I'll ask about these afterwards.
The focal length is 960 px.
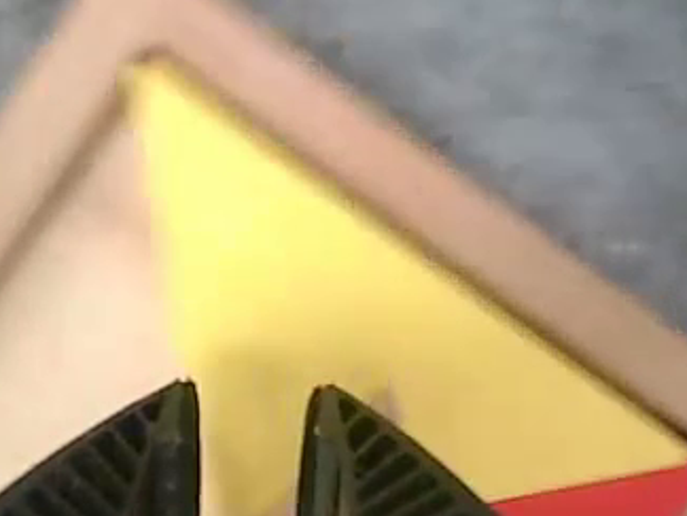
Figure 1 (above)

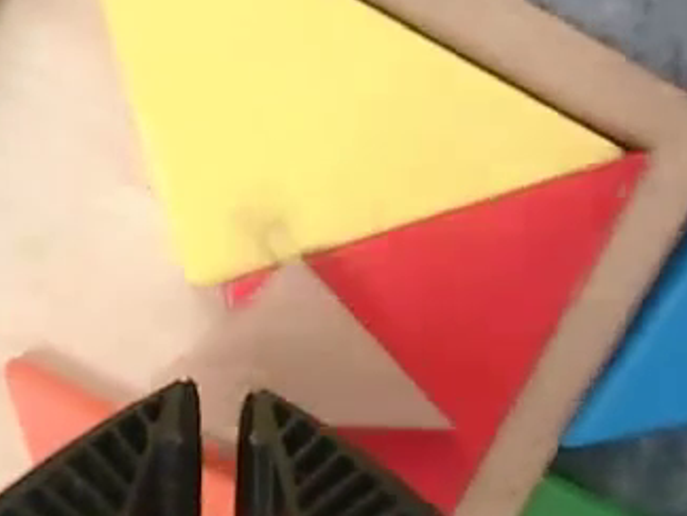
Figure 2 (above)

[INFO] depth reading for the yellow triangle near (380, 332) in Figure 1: 13.8 centimeters.
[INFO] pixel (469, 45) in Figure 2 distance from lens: 15.1 centimeters.
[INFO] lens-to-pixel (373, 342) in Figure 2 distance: 15.2 centimeters.
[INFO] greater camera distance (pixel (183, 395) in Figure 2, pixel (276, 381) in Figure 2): Pixel (276, 381) in Figure 2.
